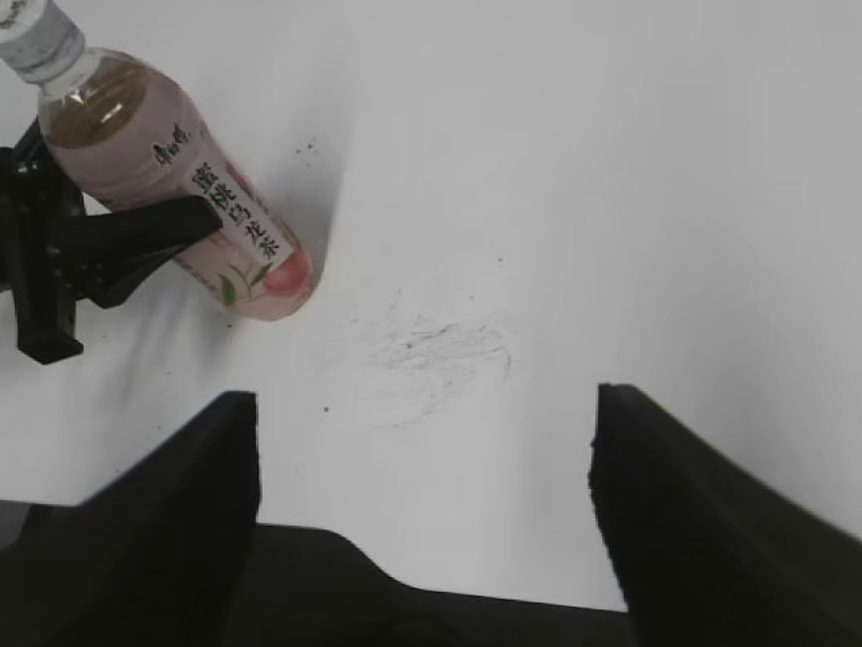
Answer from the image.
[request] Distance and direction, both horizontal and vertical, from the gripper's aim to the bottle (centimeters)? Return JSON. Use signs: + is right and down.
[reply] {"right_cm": -12.4, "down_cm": -2.1}
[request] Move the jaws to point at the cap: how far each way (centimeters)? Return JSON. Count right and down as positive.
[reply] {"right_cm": -14.2, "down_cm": -5.8}
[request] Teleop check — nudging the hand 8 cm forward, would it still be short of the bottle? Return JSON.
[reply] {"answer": true}
